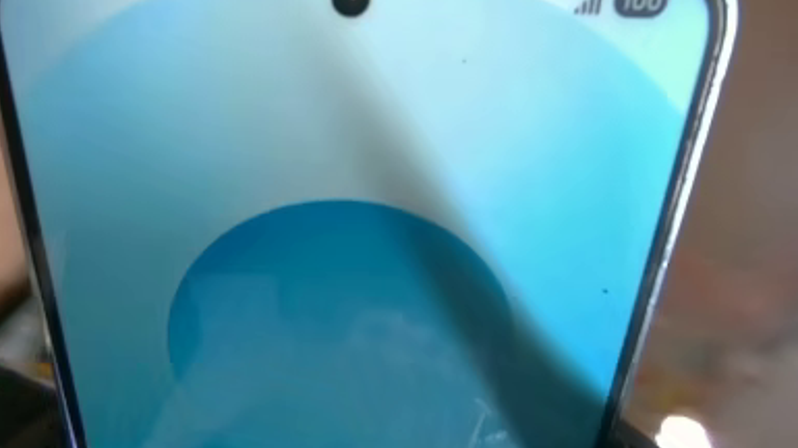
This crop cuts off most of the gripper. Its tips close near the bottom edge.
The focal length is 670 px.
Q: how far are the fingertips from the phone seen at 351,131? 5.0 cm
